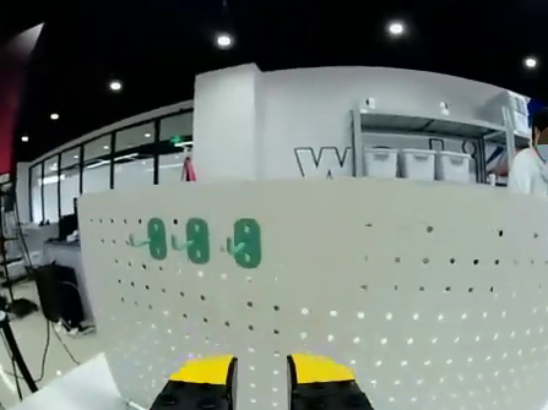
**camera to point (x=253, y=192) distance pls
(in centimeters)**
22.1 cm

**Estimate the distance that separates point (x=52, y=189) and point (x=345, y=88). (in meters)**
5.783 m

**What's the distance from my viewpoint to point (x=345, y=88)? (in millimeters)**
2545 mm

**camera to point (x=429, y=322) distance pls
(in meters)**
0.183 m

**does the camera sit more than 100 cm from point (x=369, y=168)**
yes

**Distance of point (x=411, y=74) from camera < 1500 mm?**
no

